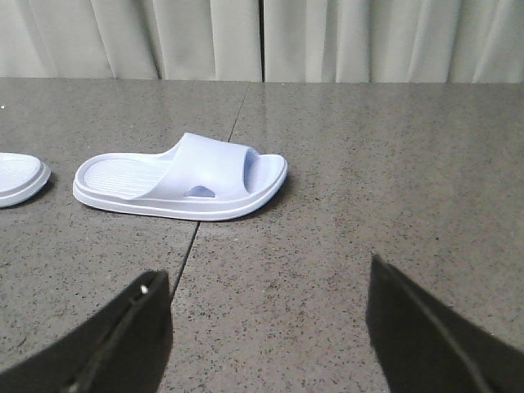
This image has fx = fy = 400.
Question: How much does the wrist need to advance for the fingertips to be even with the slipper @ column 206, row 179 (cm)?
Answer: 29.4 cm.

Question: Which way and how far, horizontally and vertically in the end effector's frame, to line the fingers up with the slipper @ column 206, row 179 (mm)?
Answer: Left by 60 mm and down by 68 mm.

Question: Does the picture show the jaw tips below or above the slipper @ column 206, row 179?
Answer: Below.

